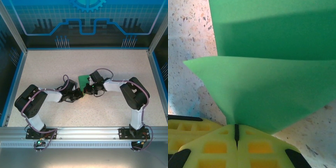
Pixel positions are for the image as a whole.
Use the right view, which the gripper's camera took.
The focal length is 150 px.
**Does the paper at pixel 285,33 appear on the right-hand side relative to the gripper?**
Yes

